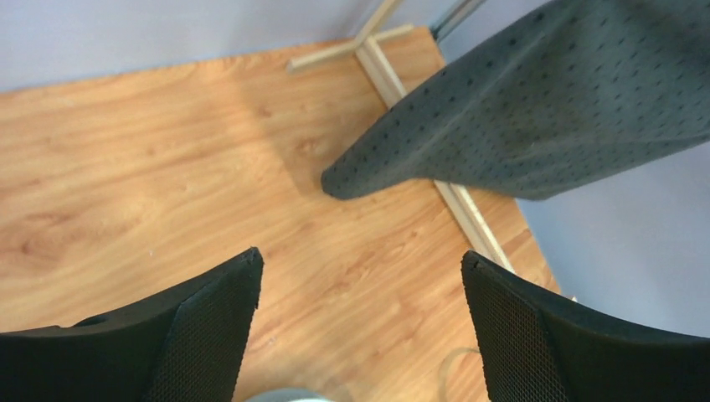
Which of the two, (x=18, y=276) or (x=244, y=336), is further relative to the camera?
(x=18, y=276)

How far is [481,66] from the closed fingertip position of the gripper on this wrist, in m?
0.19

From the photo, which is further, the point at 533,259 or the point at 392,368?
the point at 533,259

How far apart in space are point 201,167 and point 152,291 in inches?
5.81

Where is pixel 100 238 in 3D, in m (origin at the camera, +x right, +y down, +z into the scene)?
(-0.262, 0.034, 0.358)

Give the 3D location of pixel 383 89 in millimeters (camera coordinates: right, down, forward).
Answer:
(36, -186, 581)

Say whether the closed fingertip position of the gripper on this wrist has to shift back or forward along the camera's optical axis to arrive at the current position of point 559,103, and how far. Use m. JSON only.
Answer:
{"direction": "forward", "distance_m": 0.162}

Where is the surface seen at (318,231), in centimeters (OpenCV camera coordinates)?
(-5.7, 3.6, 48.0)

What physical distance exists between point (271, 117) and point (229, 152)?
78 mm

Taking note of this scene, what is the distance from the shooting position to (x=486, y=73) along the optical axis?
270 millimetres

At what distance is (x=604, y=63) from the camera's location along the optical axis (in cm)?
26.6

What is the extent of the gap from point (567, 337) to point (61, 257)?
1.389 ft

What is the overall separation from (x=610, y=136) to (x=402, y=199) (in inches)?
11.12

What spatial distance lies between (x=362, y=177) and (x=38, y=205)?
0.32 meters

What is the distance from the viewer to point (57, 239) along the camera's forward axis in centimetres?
34.1

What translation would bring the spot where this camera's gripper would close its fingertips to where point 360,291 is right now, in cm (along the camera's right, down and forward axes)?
(-0.1, 9.9, 33.9)

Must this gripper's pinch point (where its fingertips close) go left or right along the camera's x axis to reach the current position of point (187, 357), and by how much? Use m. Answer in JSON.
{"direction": "left", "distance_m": 0.040}

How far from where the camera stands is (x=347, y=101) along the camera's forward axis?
0.56 meters

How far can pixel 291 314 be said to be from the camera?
1.426ft

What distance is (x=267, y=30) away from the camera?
46.7cm

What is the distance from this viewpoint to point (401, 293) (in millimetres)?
519

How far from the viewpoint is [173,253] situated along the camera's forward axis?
388mm

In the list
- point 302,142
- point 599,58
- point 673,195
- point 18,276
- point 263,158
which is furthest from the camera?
point 673,195

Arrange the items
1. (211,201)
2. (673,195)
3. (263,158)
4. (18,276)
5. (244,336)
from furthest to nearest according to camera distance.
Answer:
(673,195), (263,158), (211,201), (18,276), (244,336)

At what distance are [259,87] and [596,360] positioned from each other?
499 millimetres

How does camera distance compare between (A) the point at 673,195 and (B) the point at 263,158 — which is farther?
(A) the point at 673,195

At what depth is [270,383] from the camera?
40.4 cm
